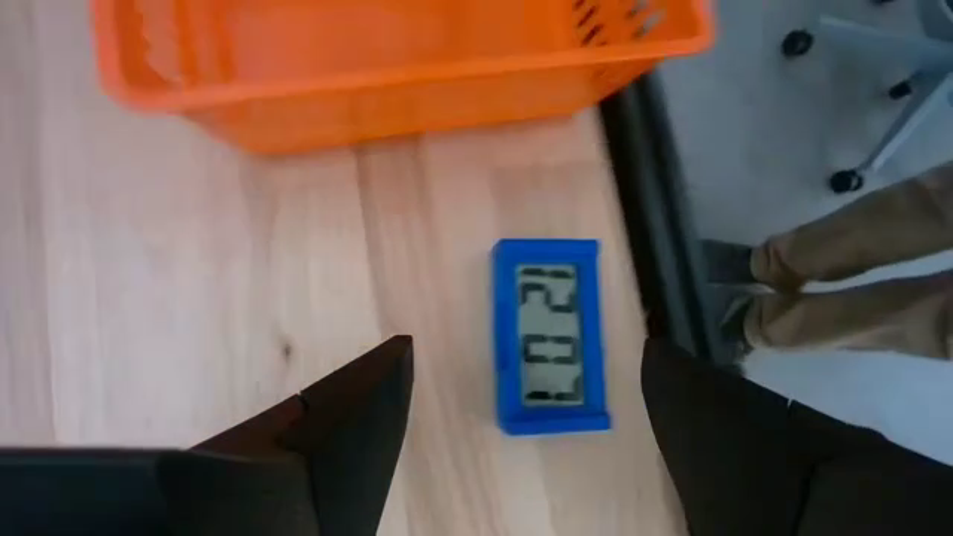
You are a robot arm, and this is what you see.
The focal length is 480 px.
What move, in mm along the camera axes (x forward, y left, z up), would bring the gripper's fingertips exactly to the blue clock? (55, -14, -2)
